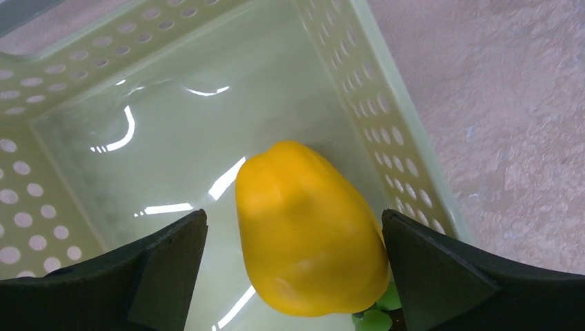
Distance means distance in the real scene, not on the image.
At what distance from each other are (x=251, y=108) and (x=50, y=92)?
115mm

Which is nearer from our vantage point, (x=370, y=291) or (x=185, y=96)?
(x=370, y=291)

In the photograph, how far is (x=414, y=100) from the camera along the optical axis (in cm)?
19.1

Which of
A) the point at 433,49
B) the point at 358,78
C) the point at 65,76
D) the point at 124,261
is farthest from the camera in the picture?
the point at 433,49

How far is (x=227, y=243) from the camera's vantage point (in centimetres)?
20.2

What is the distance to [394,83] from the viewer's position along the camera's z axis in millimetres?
109

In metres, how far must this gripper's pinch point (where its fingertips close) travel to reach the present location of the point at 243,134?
0.074

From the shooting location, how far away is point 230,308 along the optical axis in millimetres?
209

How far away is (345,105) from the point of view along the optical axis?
18.8cm

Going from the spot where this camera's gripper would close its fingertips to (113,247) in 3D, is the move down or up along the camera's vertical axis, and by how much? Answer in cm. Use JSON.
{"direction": "down", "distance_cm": 2.7}

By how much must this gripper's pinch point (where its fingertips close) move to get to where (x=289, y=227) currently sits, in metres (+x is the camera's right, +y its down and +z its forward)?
(-0.002, -0.001, -0.017)

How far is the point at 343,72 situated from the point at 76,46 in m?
0.134

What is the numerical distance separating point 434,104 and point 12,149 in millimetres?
258

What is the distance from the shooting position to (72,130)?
19.4 centimetres

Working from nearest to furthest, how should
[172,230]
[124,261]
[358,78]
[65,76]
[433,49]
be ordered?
[124,261]
[172,230]
[358,78]
[65,76]
[433,49]

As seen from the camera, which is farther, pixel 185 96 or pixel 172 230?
pixel 185 96

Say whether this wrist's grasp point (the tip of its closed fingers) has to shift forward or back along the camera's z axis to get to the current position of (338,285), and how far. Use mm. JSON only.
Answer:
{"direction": "back", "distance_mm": 24}

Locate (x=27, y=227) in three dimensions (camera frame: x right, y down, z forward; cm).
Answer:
(-15.0, 3.2, 16.4)

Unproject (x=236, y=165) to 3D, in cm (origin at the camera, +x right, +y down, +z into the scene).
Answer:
(-4.0, -0.3, 19.5)

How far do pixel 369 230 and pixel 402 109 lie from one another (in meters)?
0.053

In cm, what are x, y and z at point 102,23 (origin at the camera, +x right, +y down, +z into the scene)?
(-9.2, -6.9, 13.9)

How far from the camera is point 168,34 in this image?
6.81 inches

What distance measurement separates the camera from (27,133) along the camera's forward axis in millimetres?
186

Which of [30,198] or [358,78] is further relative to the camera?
[30,198]

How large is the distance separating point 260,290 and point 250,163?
0.201 ft

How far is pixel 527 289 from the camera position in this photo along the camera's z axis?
0.184 feet

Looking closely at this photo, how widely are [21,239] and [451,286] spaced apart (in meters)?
0.206
